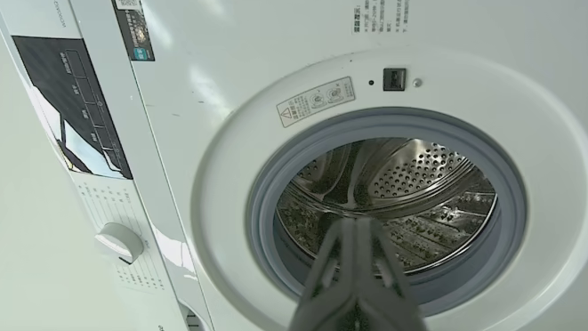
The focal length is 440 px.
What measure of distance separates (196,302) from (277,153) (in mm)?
263

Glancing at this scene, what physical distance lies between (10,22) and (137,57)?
0.447 ft

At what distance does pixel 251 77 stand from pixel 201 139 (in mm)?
88

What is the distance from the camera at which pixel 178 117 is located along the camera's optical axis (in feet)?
1.49

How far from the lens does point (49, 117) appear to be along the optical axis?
0.50 meters

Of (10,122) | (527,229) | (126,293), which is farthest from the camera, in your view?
(10,122)

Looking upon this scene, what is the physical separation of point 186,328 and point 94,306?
86.5 cm

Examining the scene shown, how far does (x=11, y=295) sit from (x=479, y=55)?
1470mm

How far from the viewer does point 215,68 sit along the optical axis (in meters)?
0.42

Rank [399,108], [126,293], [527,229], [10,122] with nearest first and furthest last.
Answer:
[399,108], [527,229], [126,293], [10,122]

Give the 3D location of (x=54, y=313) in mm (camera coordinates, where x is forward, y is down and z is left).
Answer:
(1398, 457, 734)

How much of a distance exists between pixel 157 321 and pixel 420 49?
20.69 inches

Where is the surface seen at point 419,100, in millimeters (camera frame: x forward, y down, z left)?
(432, -64, -124)

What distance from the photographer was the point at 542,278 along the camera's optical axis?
539 mm

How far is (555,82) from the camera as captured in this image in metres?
0.39

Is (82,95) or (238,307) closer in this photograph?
(82,95)

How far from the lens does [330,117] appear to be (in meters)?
0.46

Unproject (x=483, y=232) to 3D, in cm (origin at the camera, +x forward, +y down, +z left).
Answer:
(56.0, 8.9, -25.3)

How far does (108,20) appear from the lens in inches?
16.49

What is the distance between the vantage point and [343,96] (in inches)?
17.26

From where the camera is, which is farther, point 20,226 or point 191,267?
point 20,226

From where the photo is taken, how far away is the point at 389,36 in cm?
38.3

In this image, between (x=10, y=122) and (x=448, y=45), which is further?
(x=10, y=122)
